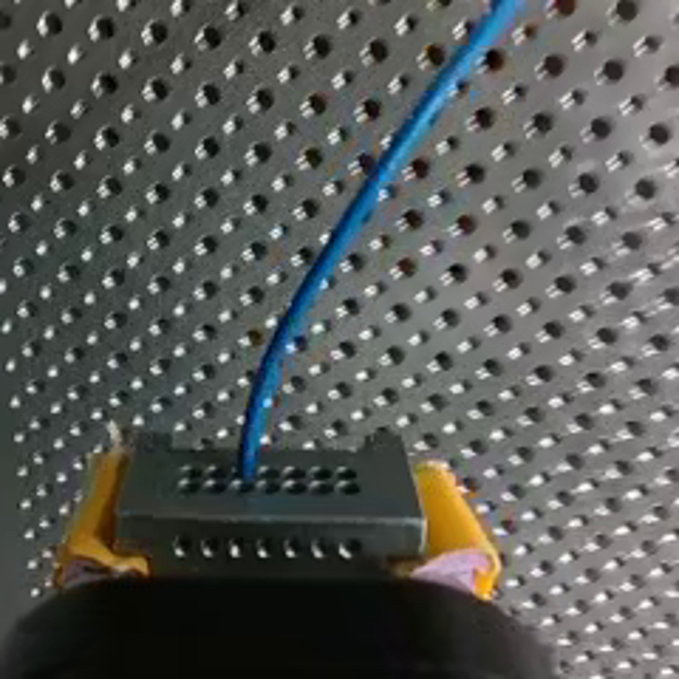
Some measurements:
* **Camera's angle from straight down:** 27°
